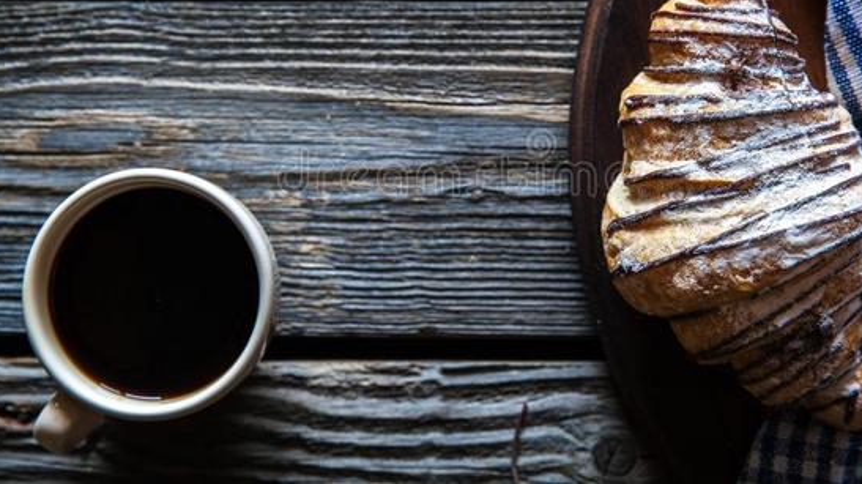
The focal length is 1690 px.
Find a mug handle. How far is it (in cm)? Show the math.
Pixel: (65, 423)
Edges: (35, 437), (95, 410)
Size in pixels = sqrt((95 - 35)^2 + (437 - 410)^2) = 66 px
Real size: about 2.1 cm
Distance from the camera = focal length * real size / size in pixels = 1690 * 2.1 / 66 = 53.8 cm
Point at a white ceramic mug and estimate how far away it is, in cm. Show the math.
Pixel: (70, 377)
Edges: (38, 440), (221, 191)
Size in pixels = sqrt((221 - 38)^2 + (440 - 191)^2) = 309 px
Real size: about 9.9 cm
Distance from the camera = focal length * real size / size in pixels = 1690 * 9.9 / 309 = 54.1 cm
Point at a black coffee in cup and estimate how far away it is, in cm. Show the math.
Pixel: (153, 292)
Edges: (111, 390), (196, 196)
Size in pixels = sqrt((196 - 111)^2 + (390 - 196)^2) = 212 px
Real size: about 6.9 cm
Distance from the camera = focal length * real size / size in pixels = 1690 * 6.9 / 212 = 55.0 cm
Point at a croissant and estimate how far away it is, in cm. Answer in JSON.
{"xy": [749, 196], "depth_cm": 52.4}
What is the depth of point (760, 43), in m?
0.53
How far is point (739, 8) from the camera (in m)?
0.53
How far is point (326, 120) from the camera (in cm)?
59.4
